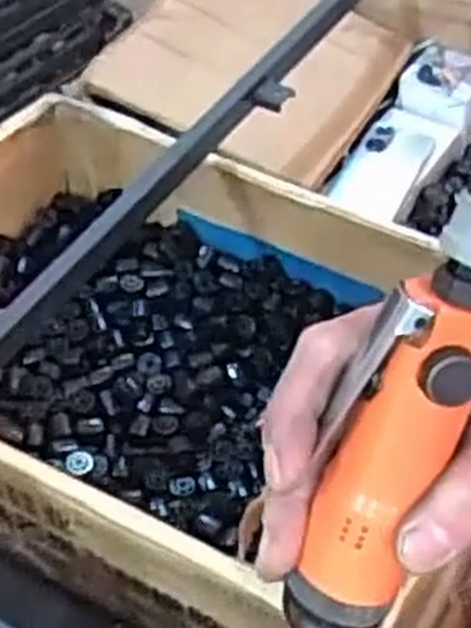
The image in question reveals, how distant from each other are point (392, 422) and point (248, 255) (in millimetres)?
646

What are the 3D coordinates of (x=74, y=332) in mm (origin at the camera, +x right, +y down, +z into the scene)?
(-142, 17, 950)

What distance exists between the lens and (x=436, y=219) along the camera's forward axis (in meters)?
1.024

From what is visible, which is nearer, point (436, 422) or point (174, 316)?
point (436, 422)

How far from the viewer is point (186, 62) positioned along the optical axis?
3.559 feet

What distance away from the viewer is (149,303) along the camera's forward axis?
3.168 ft

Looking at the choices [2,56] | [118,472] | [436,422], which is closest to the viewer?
[436,422]

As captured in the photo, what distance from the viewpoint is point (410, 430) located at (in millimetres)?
345

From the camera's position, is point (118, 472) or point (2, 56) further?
point (2, 56)

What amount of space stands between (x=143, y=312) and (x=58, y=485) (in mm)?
286

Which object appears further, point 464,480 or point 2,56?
point 2,56

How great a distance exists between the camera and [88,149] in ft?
3.257

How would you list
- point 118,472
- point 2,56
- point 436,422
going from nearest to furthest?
point 436,422, point 118,472, point 2,56

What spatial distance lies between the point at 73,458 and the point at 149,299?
175mm

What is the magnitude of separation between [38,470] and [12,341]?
9.6 cm

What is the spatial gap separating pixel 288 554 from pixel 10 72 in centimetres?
152.9

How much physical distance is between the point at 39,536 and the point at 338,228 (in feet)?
1.117

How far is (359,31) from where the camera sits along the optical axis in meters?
1.090

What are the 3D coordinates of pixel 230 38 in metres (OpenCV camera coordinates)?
(-0.005, -0.296, 1.118)

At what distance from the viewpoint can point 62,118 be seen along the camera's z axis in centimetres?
96.3

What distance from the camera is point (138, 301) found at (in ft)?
3.170

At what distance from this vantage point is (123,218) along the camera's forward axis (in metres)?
0.797

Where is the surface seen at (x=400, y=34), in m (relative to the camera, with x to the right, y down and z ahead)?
(0.177, -0.301, 1.098)
